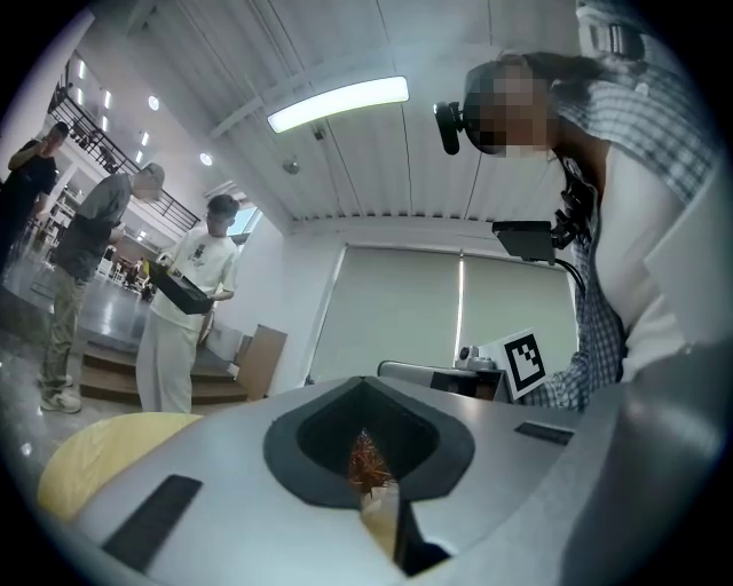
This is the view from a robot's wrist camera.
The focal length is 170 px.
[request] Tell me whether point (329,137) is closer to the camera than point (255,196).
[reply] Yes.
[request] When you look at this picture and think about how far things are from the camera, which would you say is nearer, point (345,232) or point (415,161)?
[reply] Point (415,161).
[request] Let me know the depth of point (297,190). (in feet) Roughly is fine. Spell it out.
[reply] Seven feet.
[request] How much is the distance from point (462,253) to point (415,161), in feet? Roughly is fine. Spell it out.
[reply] Four feet.
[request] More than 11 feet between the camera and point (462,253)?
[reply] No.
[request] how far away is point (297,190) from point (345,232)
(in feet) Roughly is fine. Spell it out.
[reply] Three feet.
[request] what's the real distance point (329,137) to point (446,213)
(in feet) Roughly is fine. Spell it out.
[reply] Five feet.
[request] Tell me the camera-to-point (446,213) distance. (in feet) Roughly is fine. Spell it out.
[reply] Six feet.
